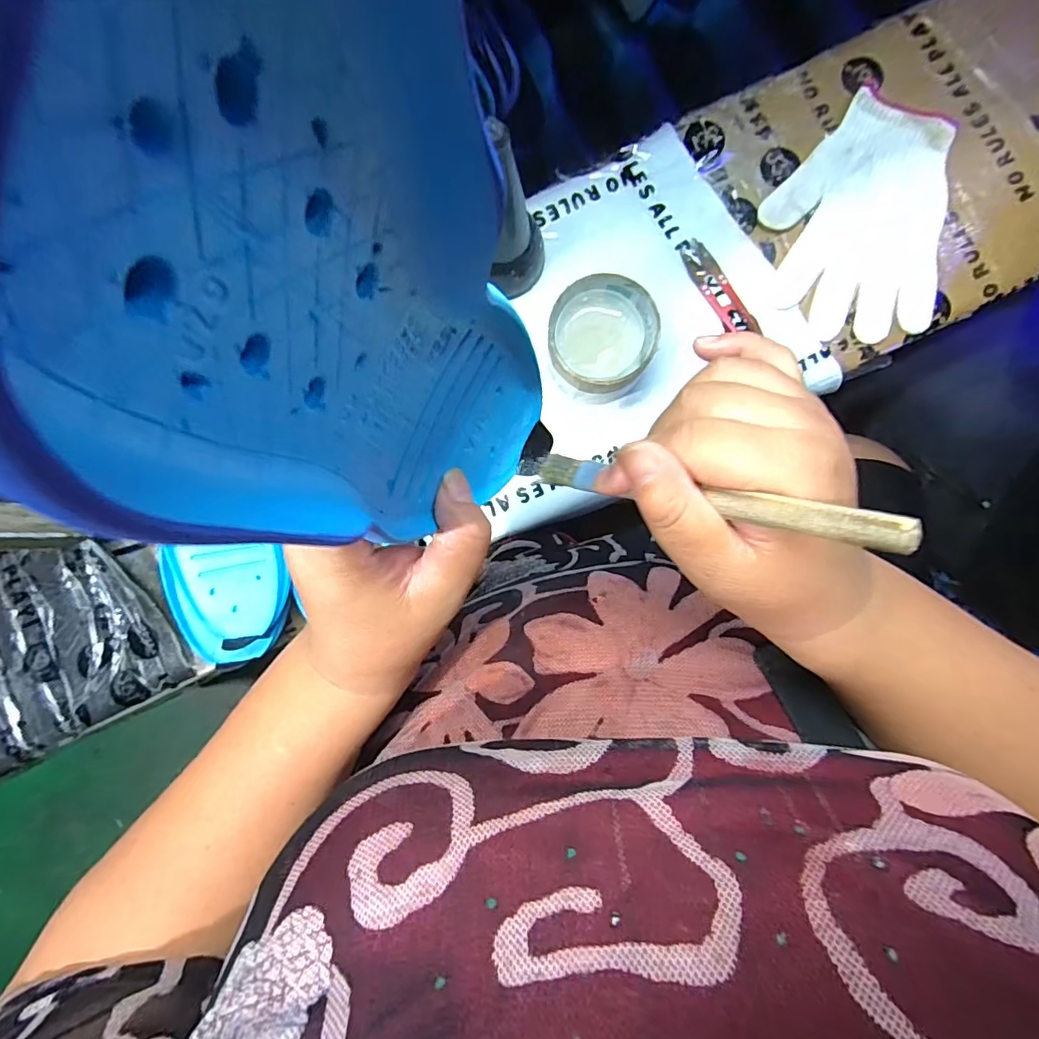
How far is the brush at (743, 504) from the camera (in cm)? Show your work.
Edges: (520, 467), (922, 539)
Real size across the line of sight ≈ 16.2 cm
Size in the image = √((922 − 520)² + (539 − 467)²) = 408 px
Focal length ≈ 520 px
Depth = focal length × real size / size in the image = 520 × 16.2 / 408 = 20.6 cm
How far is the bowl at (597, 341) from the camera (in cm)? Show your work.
Edges: (604, 273), (604, 396)
Real size across the line of sight ≈ 9.6 cm
Size in the image = 396 − 273 = 123 px
Depth = focal length × real size / size in the image = 520 × 9.6 / 123 = 40.6 cm
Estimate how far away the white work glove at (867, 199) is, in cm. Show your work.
Edges: (865, 85), (865, 345)
Real size across the line of sight ≈ 21.2 cm
Size in the image = 345 − 85 = 260 px
Depth = focal length × real size / size in the image = 520 × 21.2 / 260 = 42.4 cm
